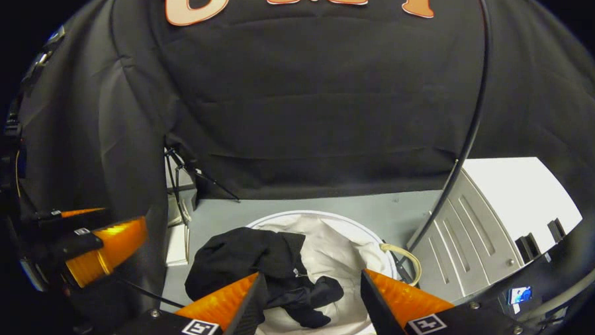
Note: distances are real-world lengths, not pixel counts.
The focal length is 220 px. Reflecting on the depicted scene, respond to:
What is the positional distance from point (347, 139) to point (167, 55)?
895 mm

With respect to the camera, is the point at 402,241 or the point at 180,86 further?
the point at 402,241

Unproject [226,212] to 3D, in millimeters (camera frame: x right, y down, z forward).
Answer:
(-421, 296, 1160)

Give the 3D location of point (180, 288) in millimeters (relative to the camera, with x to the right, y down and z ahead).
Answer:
(-620, 692, 797)

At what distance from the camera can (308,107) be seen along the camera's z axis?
32.28 inches

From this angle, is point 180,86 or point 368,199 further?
point 368,199

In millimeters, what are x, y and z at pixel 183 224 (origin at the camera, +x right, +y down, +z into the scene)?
(-669, 367, 1062)

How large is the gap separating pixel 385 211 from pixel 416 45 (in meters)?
0.98

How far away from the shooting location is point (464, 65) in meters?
0.63

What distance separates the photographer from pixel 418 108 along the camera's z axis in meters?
0.80

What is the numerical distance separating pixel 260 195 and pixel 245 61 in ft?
2.64

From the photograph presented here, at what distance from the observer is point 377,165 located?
40.65 inches

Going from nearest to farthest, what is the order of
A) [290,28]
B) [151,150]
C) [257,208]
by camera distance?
[290,28], [151,150], [257,208]

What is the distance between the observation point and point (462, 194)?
48.1 cm

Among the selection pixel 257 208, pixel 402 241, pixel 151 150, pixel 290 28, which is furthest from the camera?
pixel 257 208

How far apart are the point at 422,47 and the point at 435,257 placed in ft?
3.06

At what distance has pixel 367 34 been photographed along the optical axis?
60.2 centimetres

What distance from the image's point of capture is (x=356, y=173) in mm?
1070

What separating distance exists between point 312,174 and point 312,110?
38.8 centimetres

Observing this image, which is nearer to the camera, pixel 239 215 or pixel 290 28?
pixel 290 28

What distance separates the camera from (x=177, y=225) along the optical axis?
1061mm

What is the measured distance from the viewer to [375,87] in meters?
0.75

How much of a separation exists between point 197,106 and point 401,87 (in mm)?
856
